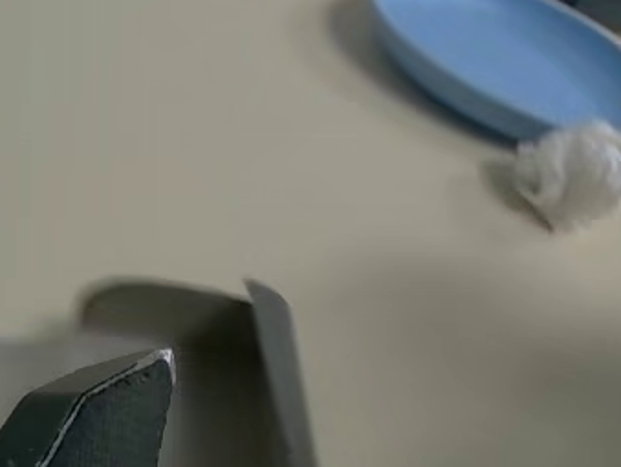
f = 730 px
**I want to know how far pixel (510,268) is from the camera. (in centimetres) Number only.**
29.5

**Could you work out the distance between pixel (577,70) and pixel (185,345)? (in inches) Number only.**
14.7

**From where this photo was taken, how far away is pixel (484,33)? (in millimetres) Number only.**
476

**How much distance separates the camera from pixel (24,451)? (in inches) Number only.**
2.7

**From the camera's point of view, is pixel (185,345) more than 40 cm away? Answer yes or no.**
No.

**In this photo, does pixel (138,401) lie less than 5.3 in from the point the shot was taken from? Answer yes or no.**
Yes.

